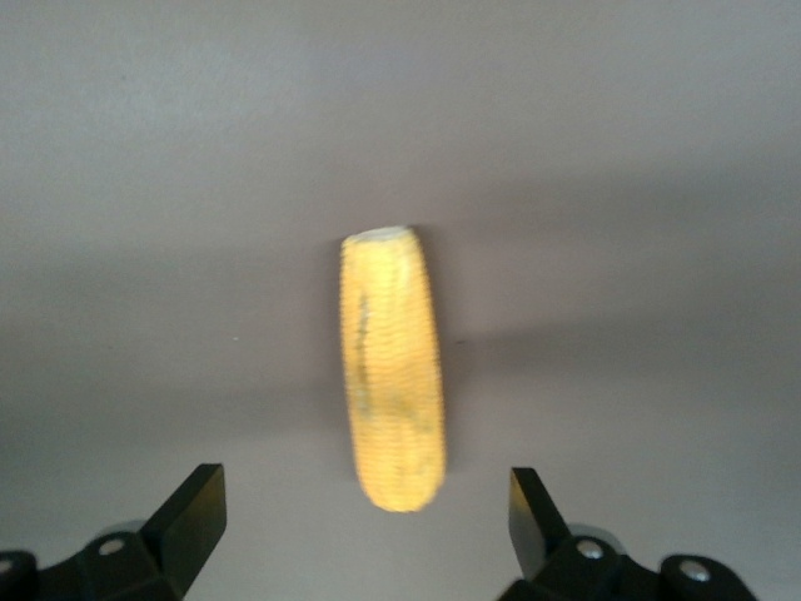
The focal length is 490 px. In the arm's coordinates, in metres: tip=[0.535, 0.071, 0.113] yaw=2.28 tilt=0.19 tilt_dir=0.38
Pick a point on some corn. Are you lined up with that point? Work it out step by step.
Corn: pixel (391, 356)
Where the gripper would land: (389, 380)
Error right in the picture ≈ 0.001 m
Error up in the picture ≈ 0.012 m
Picture right, in the arm's axes = (cos(yaw), sin(yaw)) = (cos(2.28), sin(2.28)) = (-0.651, 0.759)
Picture up, in the arm's axes = (-sin(yaw), cos(yaw)) = (-0.759, -0.651)
Move = error right × picture right + error up × picture up = 0.001 × (-0.651, 0.759) + 0.012 × (-0.759, -0.651) = (-0.010, -0.007) m
Target = tip + move = (0.535, 0.071) + (-0.010, -0.007) = (0.525, 0.064) m
Length of the move = √((-0.010)² + (-0.007)²) = 0.012 m
Lined up (within 0.02 m)? 0.012 < 0.02, so yes
